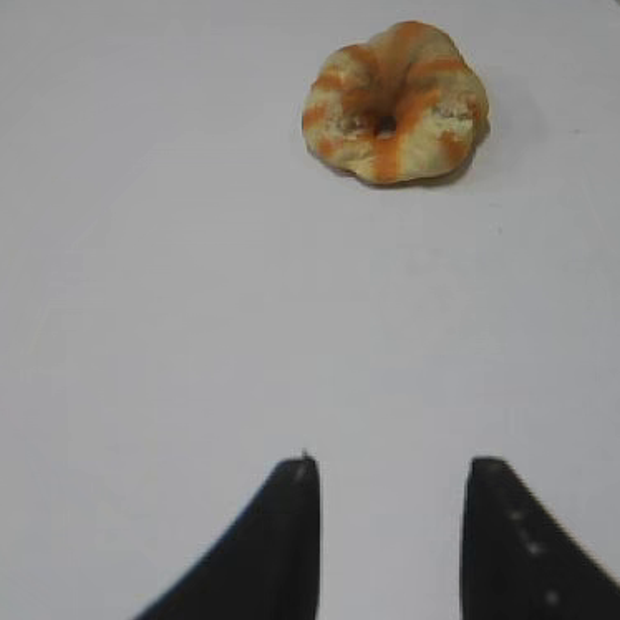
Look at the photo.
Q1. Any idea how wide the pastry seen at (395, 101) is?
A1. 0.097 metres

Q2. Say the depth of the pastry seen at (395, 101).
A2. 0.451 metres

